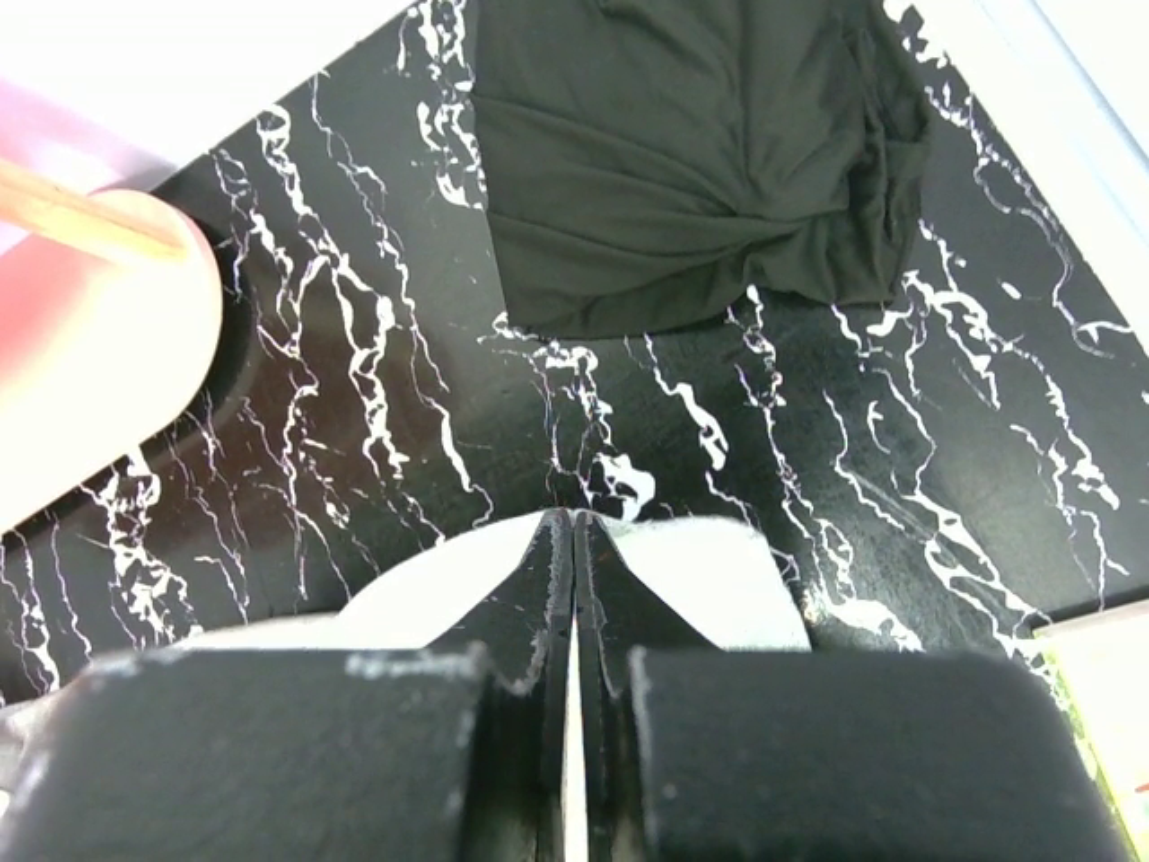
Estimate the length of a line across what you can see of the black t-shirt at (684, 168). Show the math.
Real size ≈ 23.1 cm
Edge pixels: (485, 168), (921, 168)
Size in pixels = 921 - 485 = 436 px
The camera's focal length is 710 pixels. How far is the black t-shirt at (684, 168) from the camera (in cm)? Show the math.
Distance from the camera = focal length · real size / size in pixels = 710 · 23.1 / 436 = 37.6 cm
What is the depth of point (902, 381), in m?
0.364
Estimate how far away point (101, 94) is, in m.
0.430
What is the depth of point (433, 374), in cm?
43.9
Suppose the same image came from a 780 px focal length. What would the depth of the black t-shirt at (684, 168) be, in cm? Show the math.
Distance from the camera = focal length · real size / size in pixels = 780 · 23.1 / 436 = 41.3 cm
